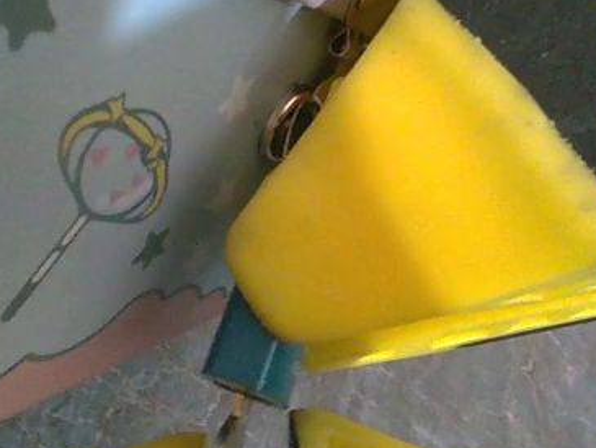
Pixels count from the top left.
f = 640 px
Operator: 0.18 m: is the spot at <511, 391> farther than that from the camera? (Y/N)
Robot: Y
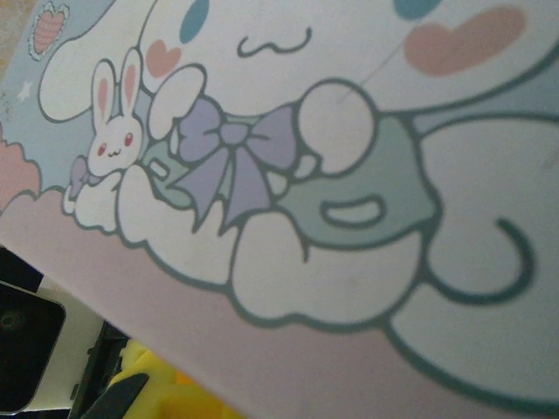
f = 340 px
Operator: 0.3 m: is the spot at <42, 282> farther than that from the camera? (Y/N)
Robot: N
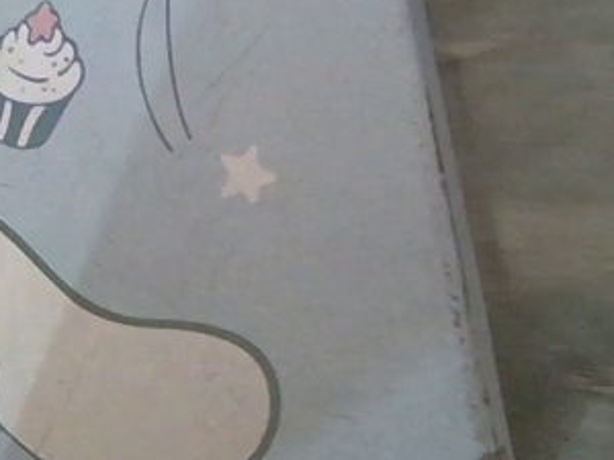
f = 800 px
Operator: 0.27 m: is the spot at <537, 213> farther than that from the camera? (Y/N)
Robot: N
